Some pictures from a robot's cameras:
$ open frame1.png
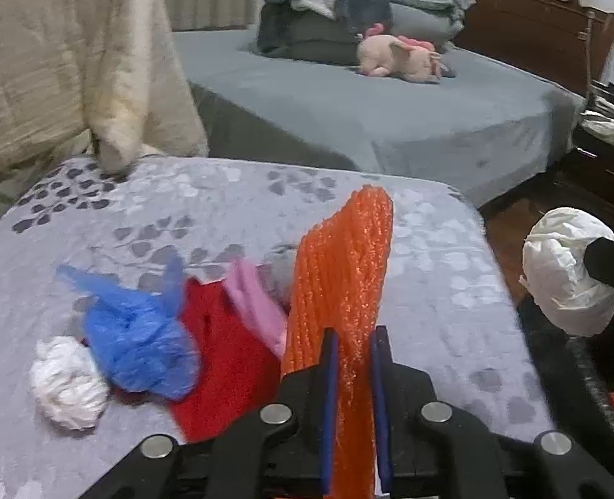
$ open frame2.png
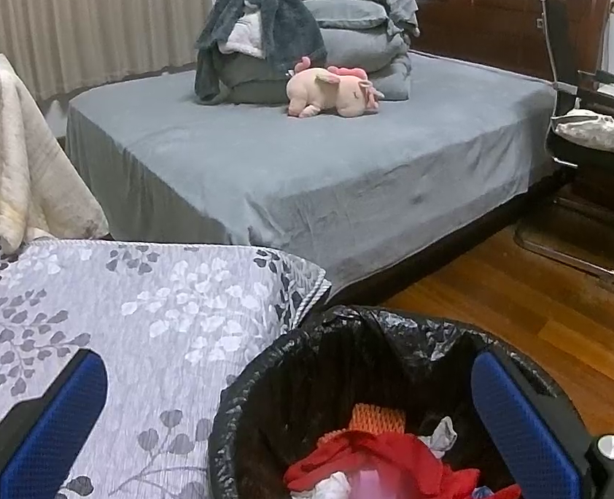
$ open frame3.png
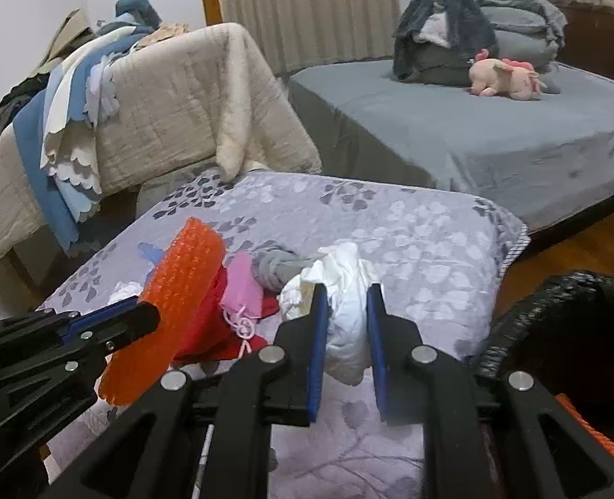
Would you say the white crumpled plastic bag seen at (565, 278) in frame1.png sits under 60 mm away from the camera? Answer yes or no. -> No.
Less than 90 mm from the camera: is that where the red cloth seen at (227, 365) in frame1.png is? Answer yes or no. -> No.
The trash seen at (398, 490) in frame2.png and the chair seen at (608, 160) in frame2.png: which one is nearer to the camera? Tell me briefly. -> The trash is nearer the lens.
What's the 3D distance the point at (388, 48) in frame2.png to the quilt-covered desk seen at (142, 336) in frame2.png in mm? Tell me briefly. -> They're about 1322 mm apart.
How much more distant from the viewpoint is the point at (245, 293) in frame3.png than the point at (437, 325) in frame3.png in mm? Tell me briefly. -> Close to 50 mm.
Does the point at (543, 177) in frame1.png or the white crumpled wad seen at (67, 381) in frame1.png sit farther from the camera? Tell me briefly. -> The point at (543, 177) in frame1.png is further.
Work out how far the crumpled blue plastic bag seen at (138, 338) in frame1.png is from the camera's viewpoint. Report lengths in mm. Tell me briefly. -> 213 mm.
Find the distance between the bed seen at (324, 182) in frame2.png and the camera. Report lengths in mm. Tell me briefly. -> I'd say 987 mm.
